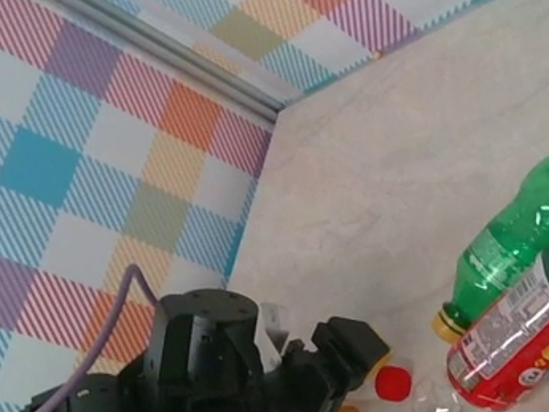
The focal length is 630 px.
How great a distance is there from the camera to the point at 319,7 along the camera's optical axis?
2.686 ft

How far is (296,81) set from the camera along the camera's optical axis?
994 mm

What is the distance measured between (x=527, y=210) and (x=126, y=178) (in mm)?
640

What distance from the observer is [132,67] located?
97.2cm

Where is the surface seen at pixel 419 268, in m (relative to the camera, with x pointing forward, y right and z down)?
(0.591, 0.139, 0.060)

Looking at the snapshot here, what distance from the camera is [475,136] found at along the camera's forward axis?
0.602 meters

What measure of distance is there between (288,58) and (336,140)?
0.180 meters

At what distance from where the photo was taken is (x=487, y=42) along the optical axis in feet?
2.124

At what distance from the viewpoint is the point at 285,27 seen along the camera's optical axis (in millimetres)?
877

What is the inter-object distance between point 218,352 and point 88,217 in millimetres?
537

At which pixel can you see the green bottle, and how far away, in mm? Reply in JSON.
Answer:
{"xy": [527, 233], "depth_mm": 430}

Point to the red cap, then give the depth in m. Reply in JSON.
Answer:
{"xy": [390, 382], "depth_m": 0.529}

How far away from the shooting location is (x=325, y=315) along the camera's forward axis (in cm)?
69.2

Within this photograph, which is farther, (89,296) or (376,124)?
(89,296)

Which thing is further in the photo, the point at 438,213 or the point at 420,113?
the point at 420,113

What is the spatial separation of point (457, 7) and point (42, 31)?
56.2 cm

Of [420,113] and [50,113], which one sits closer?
[420,113]

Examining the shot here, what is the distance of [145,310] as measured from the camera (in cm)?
91.6

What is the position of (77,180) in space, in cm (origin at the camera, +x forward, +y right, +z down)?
(89.8, -27.4, -3.4)
